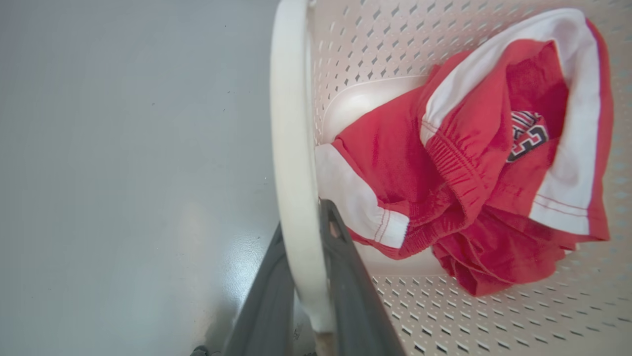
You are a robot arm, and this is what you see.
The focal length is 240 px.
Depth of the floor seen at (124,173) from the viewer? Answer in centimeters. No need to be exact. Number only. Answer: 34
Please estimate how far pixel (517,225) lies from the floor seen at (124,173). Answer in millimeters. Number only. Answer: 451
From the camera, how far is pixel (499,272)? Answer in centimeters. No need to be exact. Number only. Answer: 16
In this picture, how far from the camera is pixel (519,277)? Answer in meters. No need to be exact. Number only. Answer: 0.16
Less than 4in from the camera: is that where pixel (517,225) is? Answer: No
